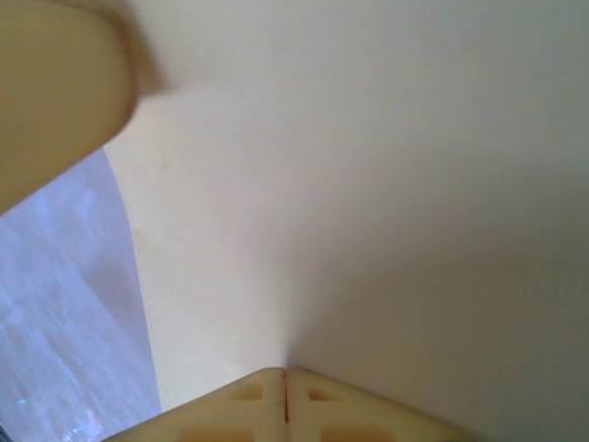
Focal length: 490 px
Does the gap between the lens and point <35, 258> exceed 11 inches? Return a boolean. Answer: false
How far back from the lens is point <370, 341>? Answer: It's roughly 3.1 inches from the lens.
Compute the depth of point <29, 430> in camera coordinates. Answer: It's about 10.0 inches away.
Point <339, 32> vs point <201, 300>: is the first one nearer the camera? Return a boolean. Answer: true
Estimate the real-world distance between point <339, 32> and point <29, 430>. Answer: Close to 10.9 inches.
